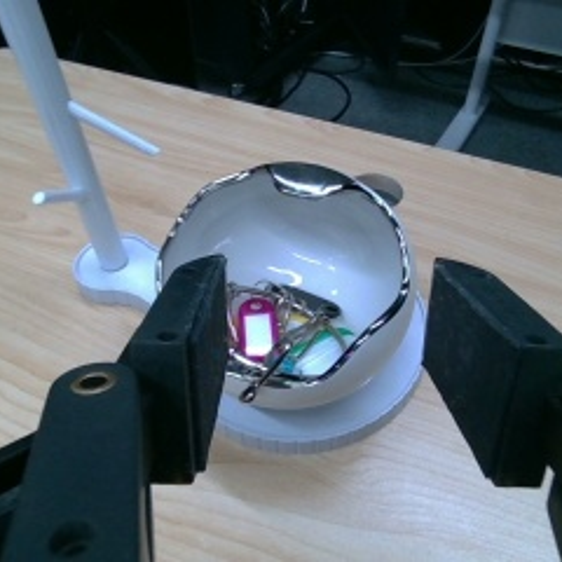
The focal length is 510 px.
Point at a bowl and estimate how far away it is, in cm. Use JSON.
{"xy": [303, 228], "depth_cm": 30.6}
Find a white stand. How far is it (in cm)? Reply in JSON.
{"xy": [113, 263], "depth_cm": 36.3}
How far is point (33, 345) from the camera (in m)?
0.343
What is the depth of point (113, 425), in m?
0.061
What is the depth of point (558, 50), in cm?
138.9
